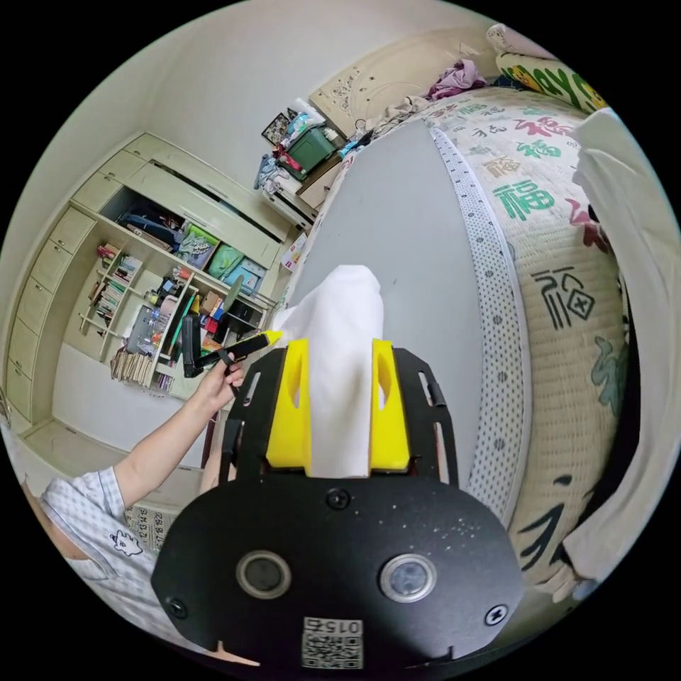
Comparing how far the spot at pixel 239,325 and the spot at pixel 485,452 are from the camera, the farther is the spot at pixel 239,325.
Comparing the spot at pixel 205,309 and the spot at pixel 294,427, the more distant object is the spot at pixel 205,309.
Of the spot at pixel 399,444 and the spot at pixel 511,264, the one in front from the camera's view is the spot at pixel 399,444.
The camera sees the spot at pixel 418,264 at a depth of 29 cm.
